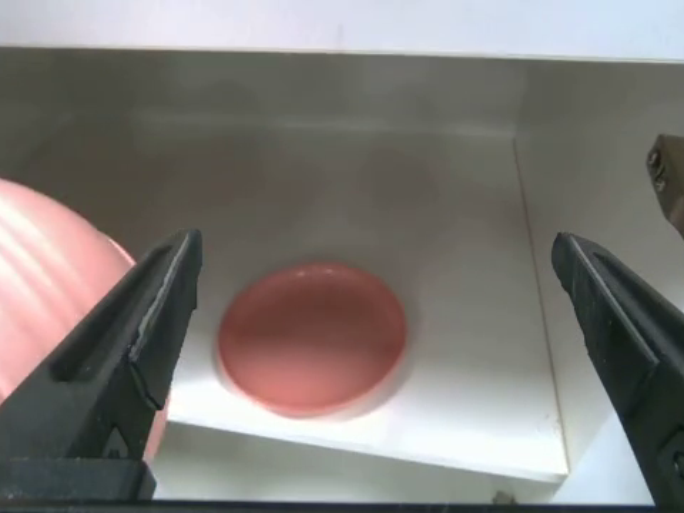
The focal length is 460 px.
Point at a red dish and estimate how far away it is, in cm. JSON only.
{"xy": [312, 339], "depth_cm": 42.8}
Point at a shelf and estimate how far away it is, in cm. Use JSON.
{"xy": [490, 419], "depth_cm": 37.9}
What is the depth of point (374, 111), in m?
0.707
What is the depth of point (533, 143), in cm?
56.9
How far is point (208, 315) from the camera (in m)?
0.480
